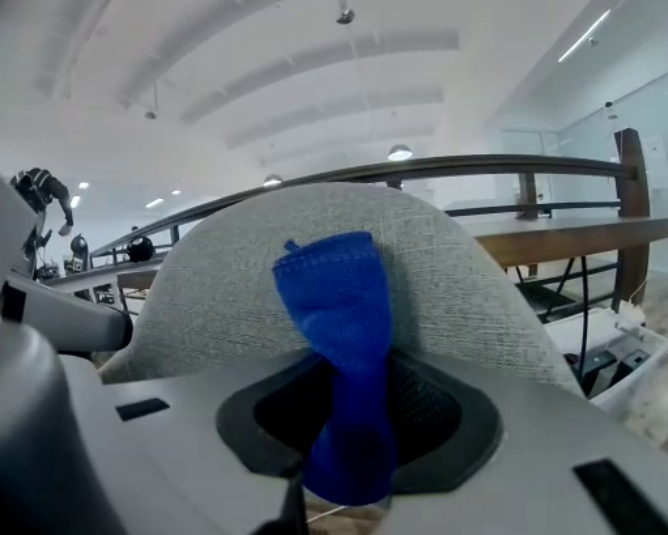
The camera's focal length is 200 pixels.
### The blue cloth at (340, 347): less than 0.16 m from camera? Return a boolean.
True

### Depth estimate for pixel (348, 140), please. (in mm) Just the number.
4757

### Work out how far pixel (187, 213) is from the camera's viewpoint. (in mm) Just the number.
1056

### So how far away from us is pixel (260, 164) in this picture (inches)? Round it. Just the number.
223

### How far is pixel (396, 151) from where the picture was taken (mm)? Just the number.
3464

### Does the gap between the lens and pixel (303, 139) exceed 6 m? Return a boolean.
False

